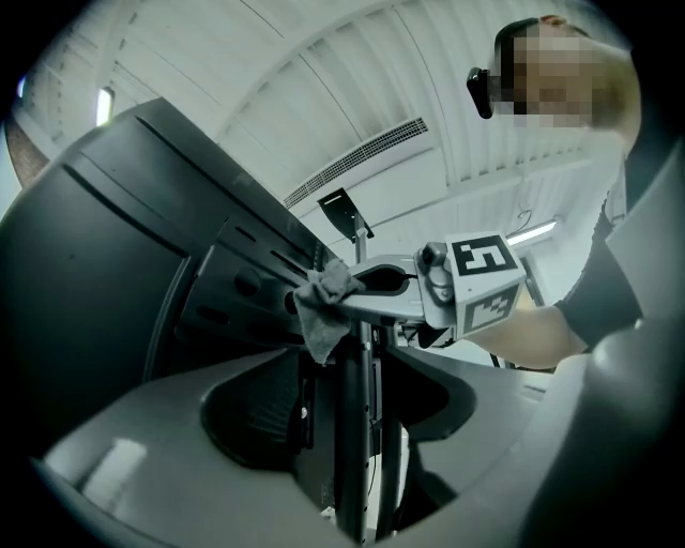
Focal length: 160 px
viewer distance to point (303,233): 0.431 meters
farther from lens, point (384,240) or point (318,174): Point (384,240)
Distance (point (196,282), point (361,287)): 0.164 meters
point (228,145) z distance from camera: 1.104 meters
proximity winner point (196,282) vs point (361,287): Point (196,282)
dist point (318,174) to point (303,233): 1.095 meters
point (472,214) depth (from camera): 1.790 meters
measured distance point (228,145) to point (472,214): 2.969 meters
